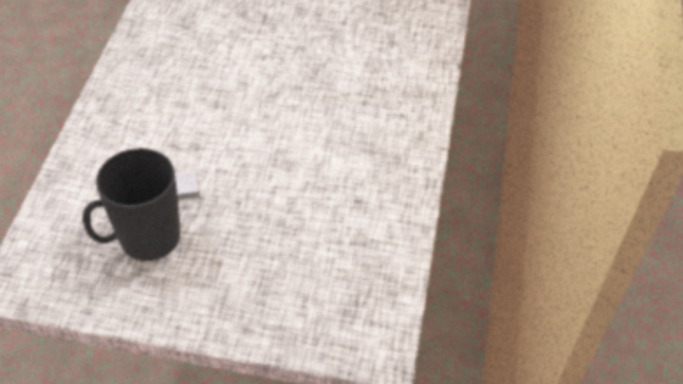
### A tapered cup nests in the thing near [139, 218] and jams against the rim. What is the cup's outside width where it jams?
3.6 inches

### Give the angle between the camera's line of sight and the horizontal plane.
49°

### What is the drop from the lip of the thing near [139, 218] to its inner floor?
4.6 inches

